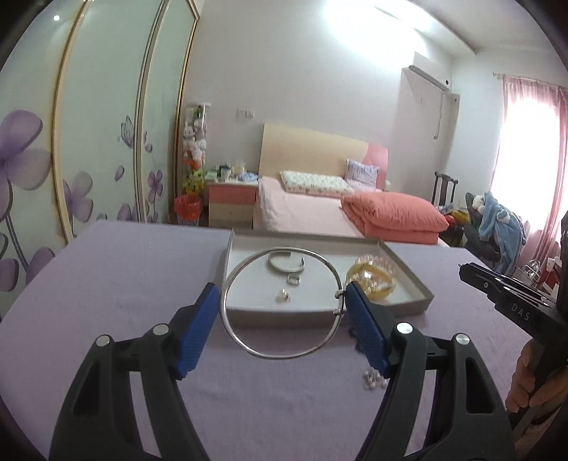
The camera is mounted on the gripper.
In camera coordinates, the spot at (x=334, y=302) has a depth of 0.31 meters.
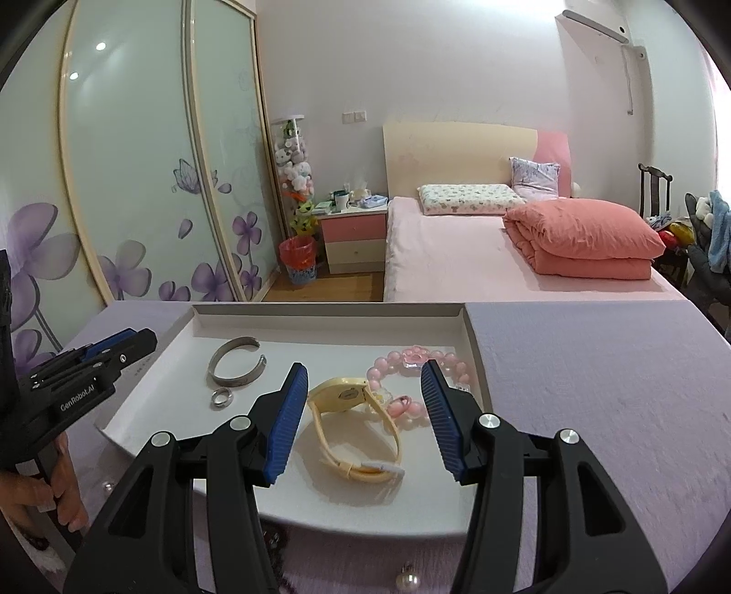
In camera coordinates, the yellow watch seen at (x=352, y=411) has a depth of 0.21 meters.
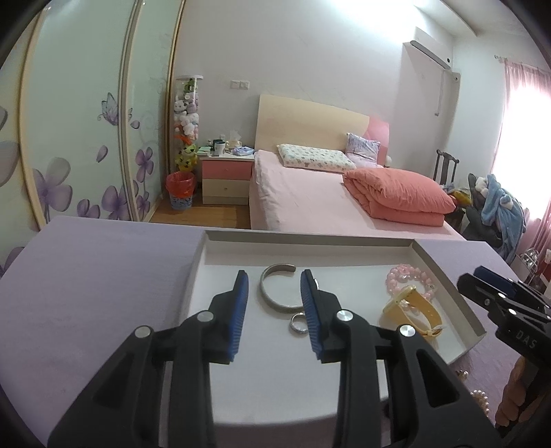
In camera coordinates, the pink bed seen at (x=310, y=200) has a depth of 1.20 meters.
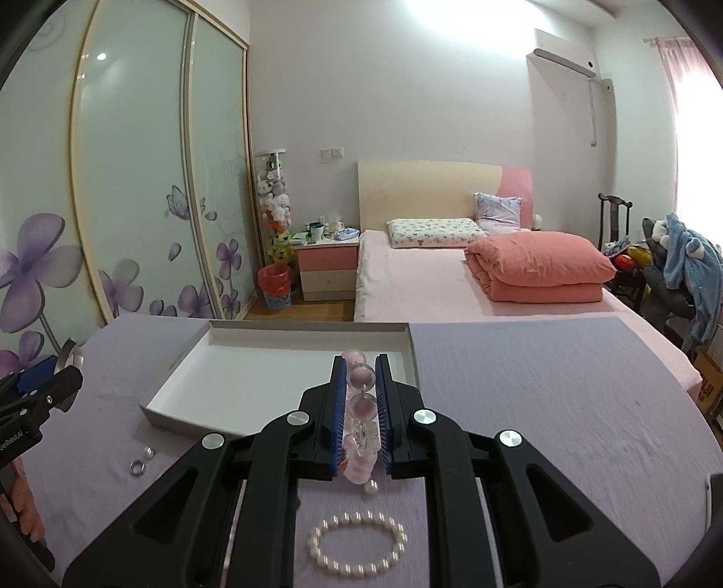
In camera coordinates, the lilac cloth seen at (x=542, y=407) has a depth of 0.26 meters.
